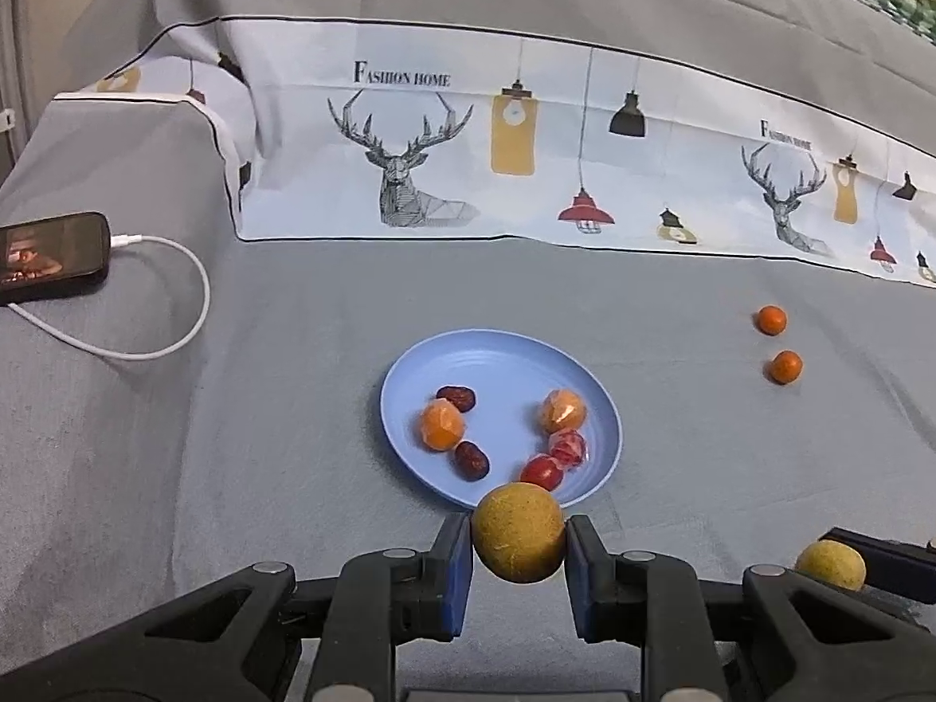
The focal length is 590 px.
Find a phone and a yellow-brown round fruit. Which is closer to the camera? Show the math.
Phone: pixel (53, 257), depth: about 27.3 cm
Yellow-brown round fruit: pixel (518, 523), depth: about 13.3 cm
Comparison: 13.3 < 27.3
Answer: yellow-brown round fruit
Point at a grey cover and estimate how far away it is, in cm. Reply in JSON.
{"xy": [71, 492], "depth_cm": 22.7}
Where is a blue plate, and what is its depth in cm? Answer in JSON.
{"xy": [509, 373], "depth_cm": 53.2}
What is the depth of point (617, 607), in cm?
9.6
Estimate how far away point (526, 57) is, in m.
0.70
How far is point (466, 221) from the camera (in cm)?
70.8
